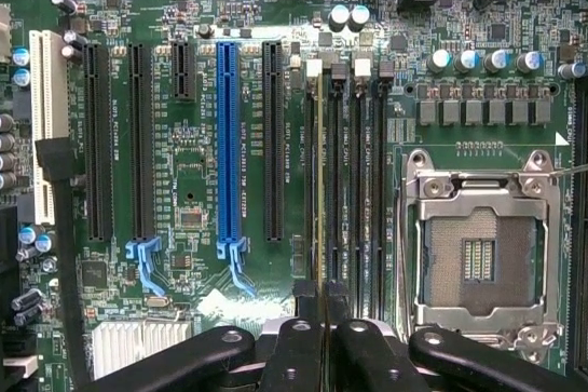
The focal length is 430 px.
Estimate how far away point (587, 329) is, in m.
0.199
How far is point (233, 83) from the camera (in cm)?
19.0
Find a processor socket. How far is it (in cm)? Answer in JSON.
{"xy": [481, 261], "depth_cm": 19.9}
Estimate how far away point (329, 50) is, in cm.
19.6
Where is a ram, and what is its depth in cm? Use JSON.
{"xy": [317, 181], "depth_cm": 19.4}
